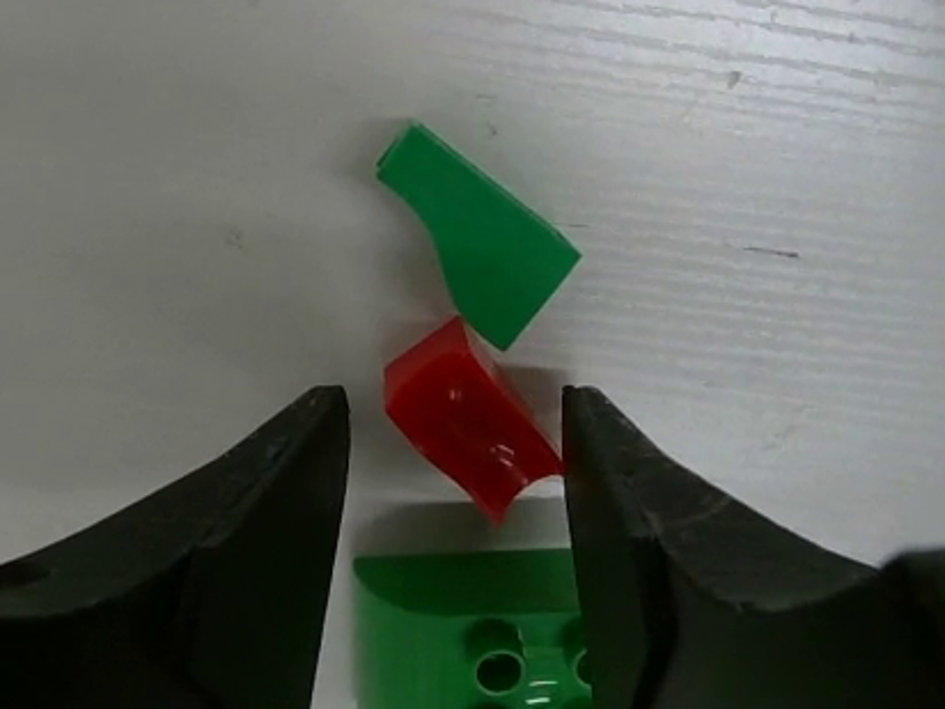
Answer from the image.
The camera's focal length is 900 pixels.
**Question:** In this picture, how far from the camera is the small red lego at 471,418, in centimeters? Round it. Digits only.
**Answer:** 14

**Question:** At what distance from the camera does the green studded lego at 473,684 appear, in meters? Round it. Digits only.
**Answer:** 0.14

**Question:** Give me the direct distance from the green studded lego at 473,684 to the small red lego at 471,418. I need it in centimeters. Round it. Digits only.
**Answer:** 4

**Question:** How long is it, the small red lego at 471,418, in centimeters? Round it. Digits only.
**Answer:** 3

